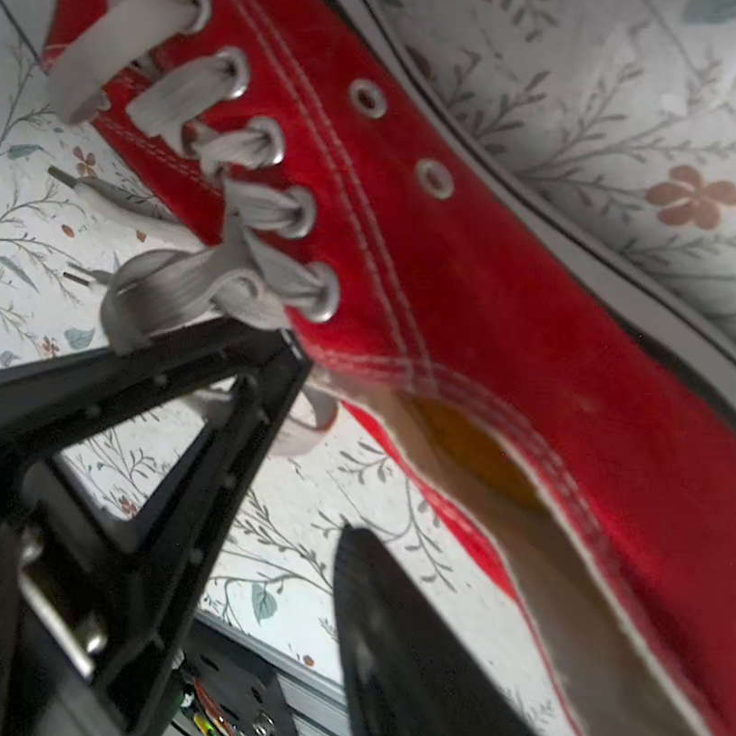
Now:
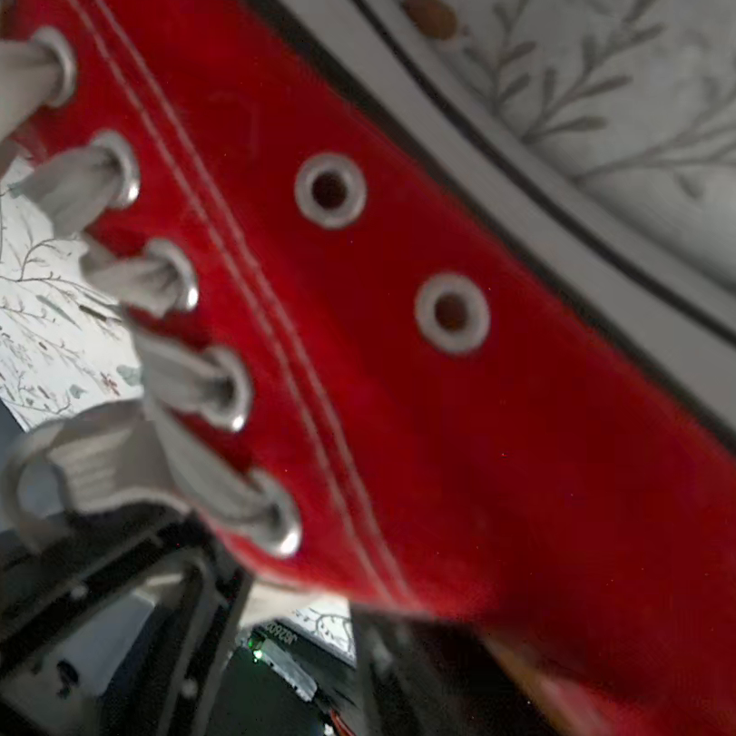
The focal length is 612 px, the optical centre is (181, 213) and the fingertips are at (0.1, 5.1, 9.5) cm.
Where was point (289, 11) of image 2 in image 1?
[346, 13]
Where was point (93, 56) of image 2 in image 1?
[225, 0]
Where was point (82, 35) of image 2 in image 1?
out of view
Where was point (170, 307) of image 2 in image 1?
[260, 163]
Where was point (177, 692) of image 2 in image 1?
[219, 485]
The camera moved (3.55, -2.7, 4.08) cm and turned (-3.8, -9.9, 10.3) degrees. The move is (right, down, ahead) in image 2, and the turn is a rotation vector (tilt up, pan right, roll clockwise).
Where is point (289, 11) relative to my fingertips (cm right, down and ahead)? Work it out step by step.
Match in image 1: (346, 13)
Lens distortion: small
With the camera's turn undone = (346, 13) rotated by (3.8, 9.9, -10.3) degrees = (425, -86)
Shift in x = 425 − 289 = 136 px
Pixels from centre = 425 − 181 = 244 px
Depth = (focal length × move right − pixels from centre × move ahead) / shift = (612 × 3.55 − 244 × 4.08) / 136 = (2172.6 − 995.52) / 136 = 1177.08 / 136 = 8.7 cm
Right of the camera = (x − centre x) × depth / focal length = (289 − 181) × 8.7 / 612 = 1.5 cm
Down from the camera = (y − centre y) × depth / focal length = (11 − 213) × 8.7 / 612 = -2.9 cm
Offset = (right, down, depth) − fingertips = (1.5, -2.9, 8.7) − (0.1, 5.1, 9.5) = (1.4, -8.0, -0.8) cm
Between the fingers? no
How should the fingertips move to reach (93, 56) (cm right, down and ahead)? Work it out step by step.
Match in image 1: (225, 0)
Lens distortion: small
With the camera's turn undone = (225, 0) rotated by (3.8, 9.9, -10.3) degrees = (291, -66)
Shift in x = 291 − 93 = 198 px
Pixels from centre = 291 − 181 = 110 px
Depth = (focal length × move right − pixels from centre × move ahead) / shift = (612 × 3.55 − 110 × 4.08) / 198 = (2172.6 − 448.8) / 198 = 1723.8 / 198 = 8.7 cm
Right of the camera = (x − centre x) × depth / focal length = (93 − 181) × 8.7 / 612 = -1.3 cm
Down from the camera = (y − centre y) × depth / focal length = (56 − 213) × 8.7 / 612 = -2.2 cm
Offset = (right, down, depth) − fingertips = (-1.3, -2.2, 8.7) − (0.1, 5.1, 9.5) = (-1.4, -7.3, -0.8) cm
Between the fingers? no
